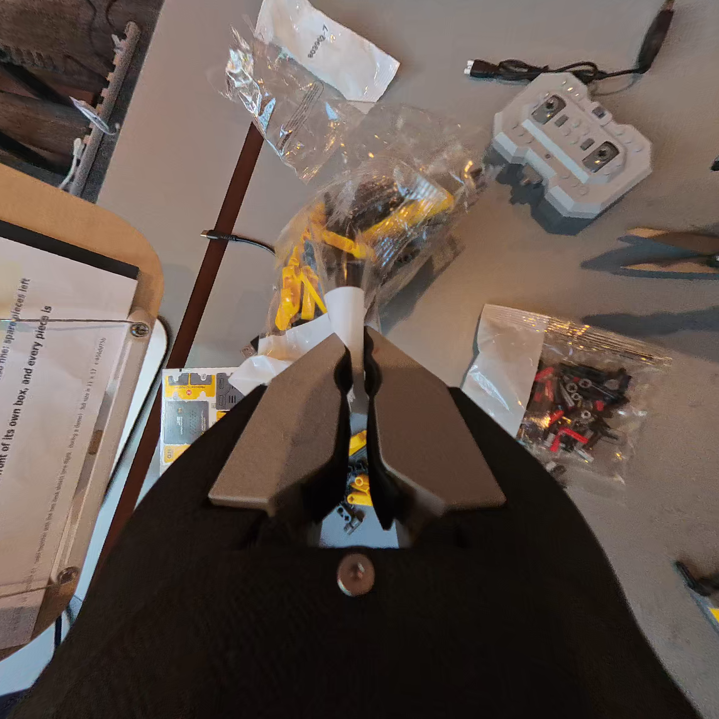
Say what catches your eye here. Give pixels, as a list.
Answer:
- clear plastic bag [373,212]

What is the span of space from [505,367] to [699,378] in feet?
0.432

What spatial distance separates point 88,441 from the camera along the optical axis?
0.762 feet

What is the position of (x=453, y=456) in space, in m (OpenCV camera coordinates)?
(0.022, 0.023, 0.074)

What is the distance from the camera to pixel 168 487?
6.7cm

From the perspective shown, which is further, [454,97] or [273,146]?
[273,146]

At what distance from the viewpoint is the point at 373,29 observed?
282mm

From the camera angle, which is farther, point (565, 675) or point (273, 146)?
point (273, 146)

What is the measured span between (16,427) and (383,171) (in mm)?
285

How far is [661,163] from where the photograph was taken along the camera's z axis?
228mm

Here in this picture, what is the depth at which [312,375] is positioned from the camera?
0.327 ft

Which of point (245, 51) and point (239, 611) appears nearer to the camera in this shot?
point (239, 611)

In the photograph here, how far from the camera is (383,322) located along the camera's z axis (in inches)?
10.57

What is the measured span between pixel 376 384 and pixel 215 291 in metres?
0.264

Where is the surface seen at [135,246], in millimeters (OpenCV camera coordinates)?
(-170, -86, 235)

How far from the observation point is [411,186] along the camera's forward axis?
16.6 centimetres

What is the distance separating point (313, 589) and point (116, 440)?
259mm

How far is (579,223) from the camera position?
23.9cm
